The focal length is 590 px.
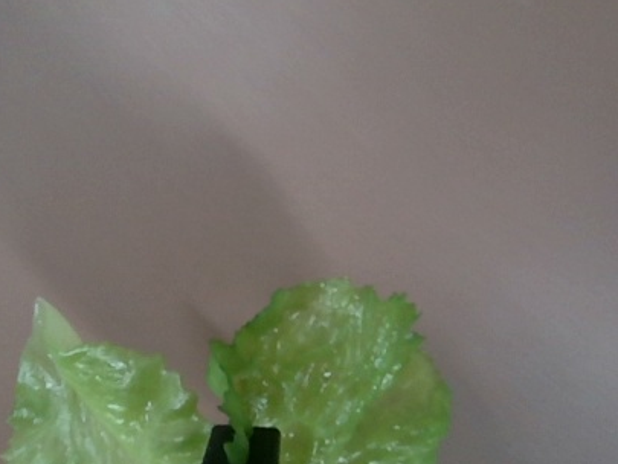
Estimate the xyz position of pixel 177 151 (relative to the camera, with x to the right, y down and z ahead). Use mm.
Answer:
(-68, -41, 305)

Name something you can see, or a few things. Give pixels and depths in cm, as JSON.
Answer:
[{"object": "leaf", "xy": [322, 383], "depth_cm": 17.1}]

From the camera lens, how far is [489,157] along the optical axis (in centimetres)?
30.1

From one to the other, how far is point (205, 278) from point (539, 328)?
0.580 feet

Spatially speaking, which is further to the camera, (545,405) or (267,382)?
(545,405)

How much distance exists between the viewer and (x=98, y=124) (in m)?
0.30

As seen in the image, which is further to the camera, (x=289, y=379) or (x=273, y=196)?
(x=273, y=196)

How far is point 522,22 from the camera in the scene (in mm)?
294

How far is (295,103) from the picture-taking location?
30.1 centimetres

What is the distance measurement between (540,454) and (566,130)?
0.559ft

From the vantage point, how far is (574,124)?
29.8 centimetres

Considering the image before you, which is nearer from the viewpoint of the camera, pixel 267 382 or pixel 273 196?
pixel 267 382

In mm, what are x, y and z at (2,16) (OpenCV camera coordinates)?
(-158, -111, 301)

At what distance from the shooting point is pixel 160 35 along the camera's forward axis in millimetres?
299

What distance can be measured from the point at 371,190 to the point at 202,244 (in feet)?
0.30

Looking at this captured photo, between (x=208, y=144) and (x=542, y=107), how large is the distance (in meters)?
0.17

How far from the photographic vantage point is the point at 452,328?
1.022ft

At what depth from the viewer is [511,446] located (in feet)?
1.04
